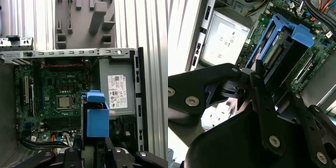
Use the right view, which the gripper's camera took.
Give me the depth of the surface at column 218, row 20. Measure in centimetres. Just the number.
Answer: 28.2
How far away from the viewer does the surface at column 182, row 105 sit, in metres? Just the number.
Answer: 0.067
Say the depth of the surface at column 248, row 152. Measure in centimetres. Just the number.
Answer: 6.3
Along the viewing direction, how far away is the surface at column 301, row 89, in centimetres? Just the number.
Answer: 50.1
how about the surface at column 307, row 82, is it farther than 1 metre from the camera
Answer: No
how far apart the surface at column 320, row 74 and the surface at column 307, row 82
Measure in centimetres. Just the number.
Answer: 6.4
